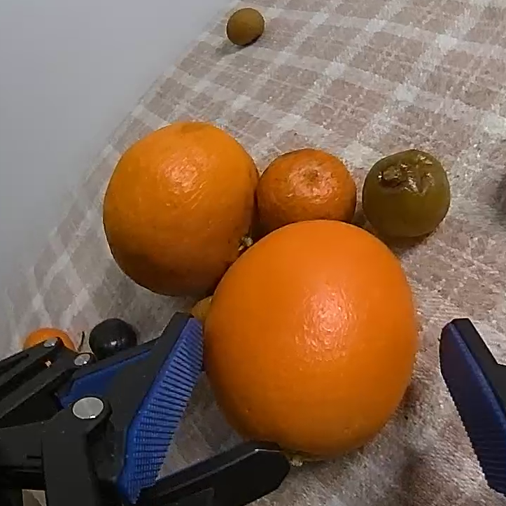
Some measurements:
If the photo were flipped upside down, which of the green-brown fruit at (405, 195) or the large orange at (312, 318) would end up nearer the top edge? The large orange.
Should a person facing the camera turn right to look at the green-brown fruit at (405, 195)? No.
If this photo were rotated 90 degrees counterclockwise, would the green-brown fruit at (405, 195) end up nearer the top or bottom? Top.
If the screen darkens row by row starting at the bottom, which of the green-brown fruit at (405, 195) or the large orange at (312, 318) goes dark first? The large orange.
